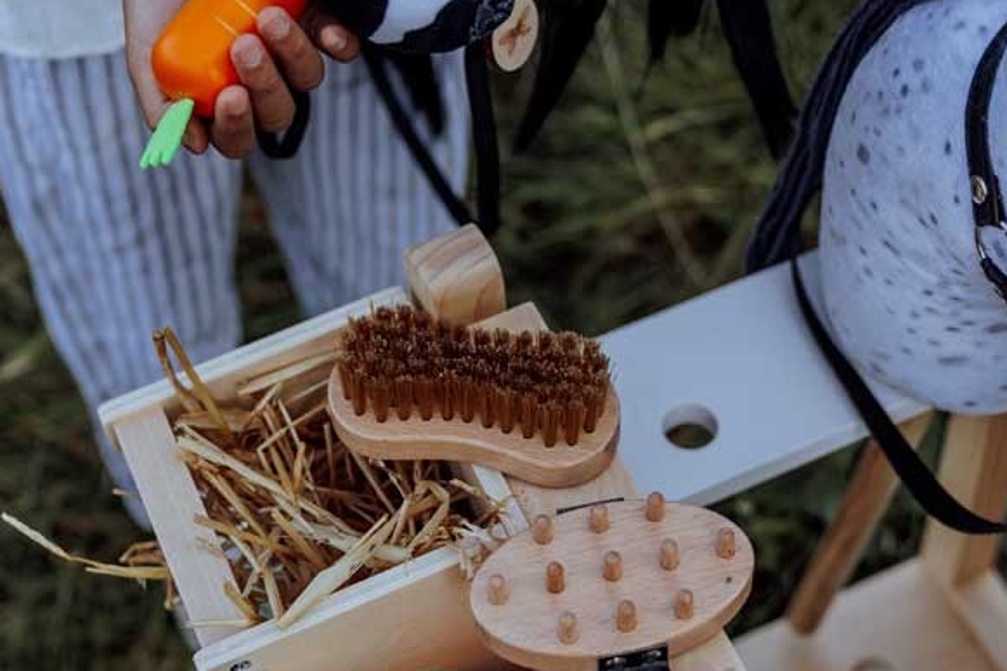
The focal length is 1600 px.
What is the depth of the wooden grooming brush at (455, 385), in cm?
66.7
